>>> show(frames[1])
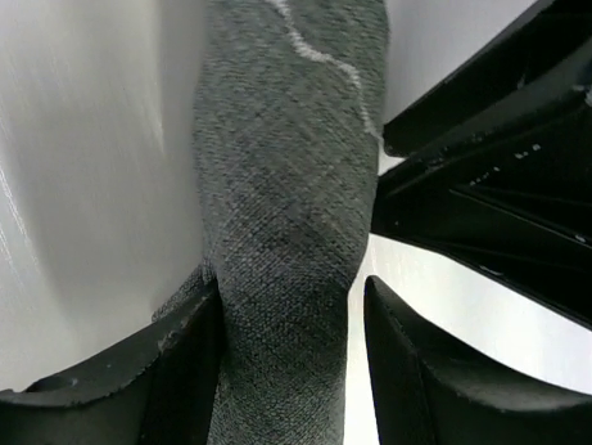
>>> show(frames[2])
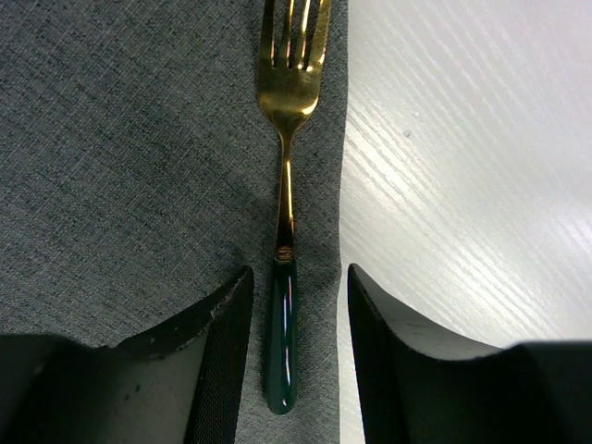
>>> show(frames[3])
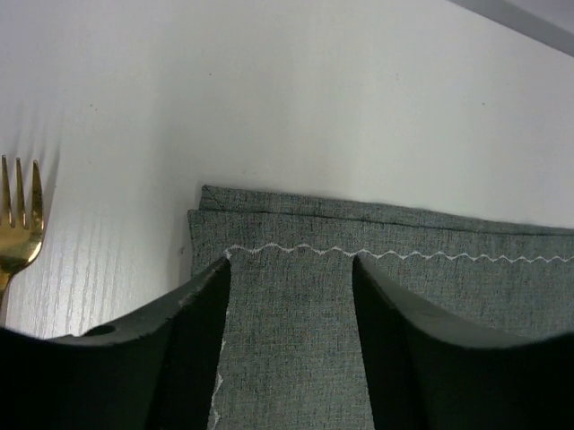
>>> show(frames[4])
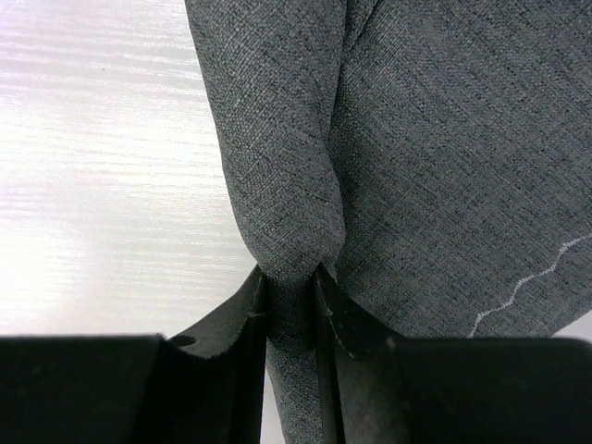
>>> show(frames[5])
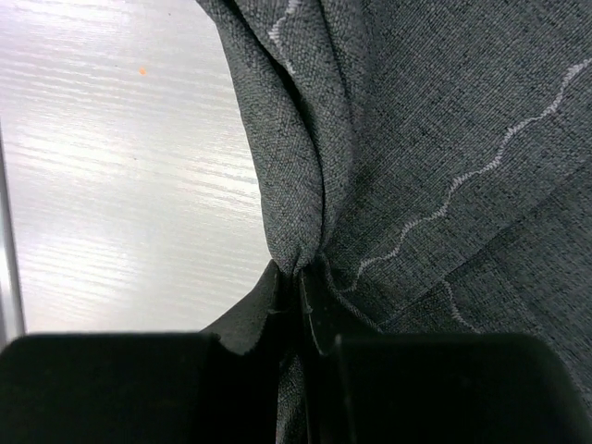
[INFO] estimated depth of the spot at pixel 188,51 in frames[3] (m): 0.20
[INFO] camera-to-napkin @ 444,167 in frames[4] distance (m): 0.14
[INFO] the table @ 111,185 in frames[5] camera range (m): 0.17
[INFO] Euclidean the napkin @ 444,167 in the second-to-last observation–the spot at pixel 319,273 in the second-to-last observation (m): 0.06
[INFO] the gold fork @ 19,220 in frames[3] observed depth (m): 0.17
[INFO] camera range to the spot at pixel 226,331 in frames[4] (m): 0.08
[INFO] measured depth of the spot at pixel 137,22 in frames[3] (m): 0.19
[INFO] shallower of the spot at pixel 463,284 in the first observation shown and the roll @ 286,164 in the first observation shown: roll @ 286,164 in the first observation shown
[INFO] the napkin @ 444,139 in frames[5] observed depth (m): 0.12
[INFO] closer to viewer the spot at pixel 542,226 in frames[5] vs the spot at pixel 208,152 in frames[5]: spot at pixel 542,226 in frames[5]
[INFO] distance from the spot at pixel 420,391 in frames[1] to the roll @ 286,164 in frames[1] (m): 0.06
